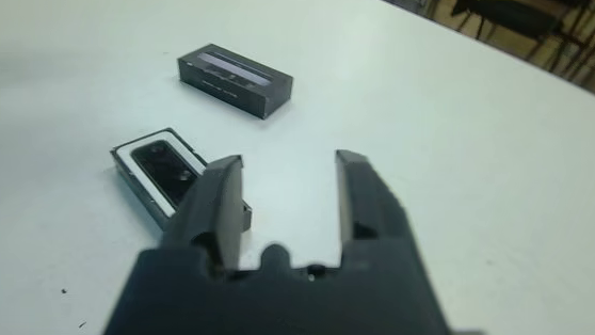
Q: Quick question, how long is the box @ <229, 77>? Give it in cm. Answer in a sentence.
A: The longest side of the box @ <229, 77> is approximately 11.7 centimeters.
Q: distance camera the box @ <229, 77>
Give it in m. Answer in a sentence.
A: The camera sees the box @ <229, 77> at a depth of 0.312 meters.
